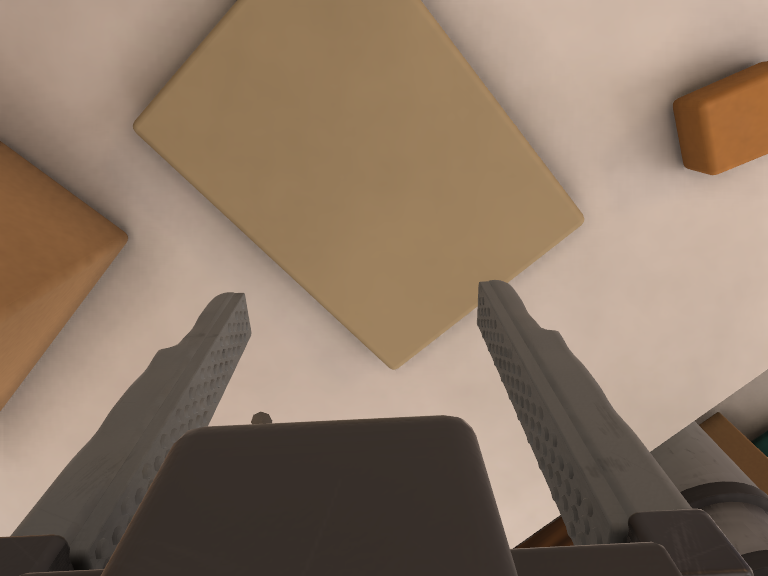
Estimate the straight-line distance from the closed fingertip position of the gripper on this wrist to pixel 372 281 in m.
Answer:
0.132

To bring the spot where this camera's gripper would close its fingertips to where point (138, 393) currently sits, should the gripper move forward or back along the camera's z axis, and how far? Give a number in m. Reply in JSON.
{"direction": "back", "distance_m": 0.058}

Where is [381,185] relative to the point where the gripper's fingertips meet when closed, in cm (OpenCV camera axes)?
(0.6, -6.7, 10.8)

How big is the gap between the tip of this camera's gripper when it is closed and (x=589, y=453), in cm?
9.5

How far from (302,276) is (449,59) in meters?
0.149

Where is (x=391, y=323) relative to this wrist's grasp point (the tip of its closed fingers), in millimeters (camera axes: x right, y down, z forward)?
(12, 16, 143)

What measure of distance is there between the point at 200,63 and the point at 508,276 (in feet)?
0.698

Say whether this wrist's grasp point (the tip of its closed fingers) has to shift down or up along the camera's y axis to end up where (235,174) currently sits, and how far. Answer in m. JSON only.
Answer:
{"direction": "up", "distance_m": 0.072}

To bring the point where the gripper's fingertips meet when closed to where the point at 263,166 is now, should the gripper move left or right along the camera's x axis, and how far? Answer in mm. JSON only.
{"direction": "left", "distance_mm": 61}

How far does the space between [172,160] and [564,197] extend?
227 millimetres

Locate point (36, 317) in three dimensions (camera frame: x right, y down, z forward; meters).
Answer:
(-0.180, 0.015, 0.247)

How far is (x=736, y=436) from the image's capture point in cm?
119.8

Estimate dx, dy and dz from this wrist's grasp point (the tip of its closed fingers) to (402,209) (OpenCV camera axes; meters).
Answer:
(0.018, -0.054, 0.114)

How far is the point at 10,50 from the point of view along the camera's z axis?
267mm

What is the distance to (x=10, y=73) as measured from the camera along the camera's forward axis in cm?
27.1

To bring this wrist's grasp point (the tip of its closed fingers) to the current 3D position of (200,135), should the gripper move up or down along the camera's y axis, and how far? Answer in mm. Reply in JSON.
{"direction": "up", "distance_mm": 91}

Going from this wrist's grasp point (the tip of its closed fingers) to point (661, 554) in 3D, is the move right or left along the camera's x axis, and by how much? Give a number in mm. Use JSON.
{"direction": "right", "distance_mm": 41}

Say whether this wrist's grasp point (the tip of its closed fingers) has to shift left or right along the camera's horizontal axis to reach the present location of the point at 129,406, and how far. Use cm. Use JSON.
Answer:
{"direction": "left", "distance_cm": 4.9}

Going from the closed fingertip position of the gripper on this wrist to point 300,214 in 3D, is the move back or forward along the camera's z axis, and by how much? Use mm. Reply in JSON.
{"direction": "forward", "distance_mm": 113}

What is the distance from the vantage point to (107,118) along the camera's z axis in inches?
11.09
